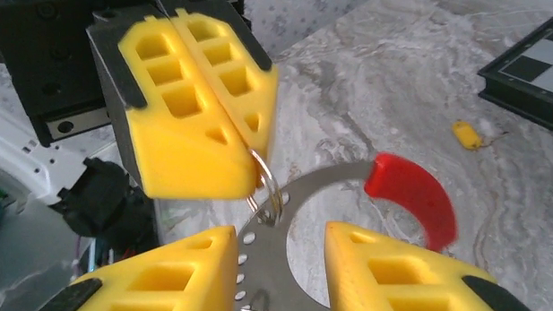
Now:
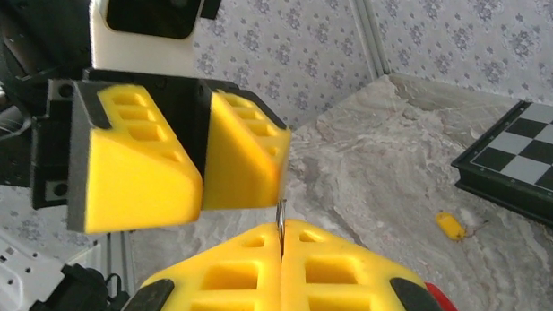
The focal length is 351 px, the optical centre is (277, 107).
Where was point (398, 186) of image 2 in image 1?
[417, 94]
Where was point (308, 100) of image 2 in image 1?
[329, 1]
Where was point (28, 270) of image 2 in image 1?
[52, 161]
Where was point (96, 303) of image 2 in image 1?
[118, 192]
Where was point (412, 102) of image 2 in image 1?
[443, 5]
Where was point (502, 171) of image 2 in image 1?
[533, 82]
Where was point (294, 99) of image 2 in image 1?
[313, 0]
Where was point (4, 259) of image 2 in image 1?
[28, 150]
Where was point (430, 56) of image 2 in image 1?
out of view
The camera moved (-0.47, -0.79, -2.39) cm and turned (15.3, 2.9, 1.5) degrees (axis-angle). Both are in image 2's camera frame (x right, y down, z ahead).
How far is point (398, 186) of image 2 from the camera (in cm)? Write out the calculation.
Match in image 1: (417, 94)
Lens distortion: small
Corrected for the turn = (417, 94) rotated by (-15.3, -2.9, -1.5) degrees = (401, 185)
Shift in x = 401 − 398 = 3 px, too small to triangulate
Estimated depth ≈ 55.2 cm
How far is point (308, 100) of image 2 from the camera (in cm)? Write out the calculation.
Match in image 1: (329, 1)
Lens distortion: small
Corrected for the turn = (329, 1) rotated by (-15.3, -2.9, -1.5) degrees = (308, 97)
Shift in y = 97 − 100 = -3 px, too small to triangulate
Estimated depth ≈ 89.7 cm
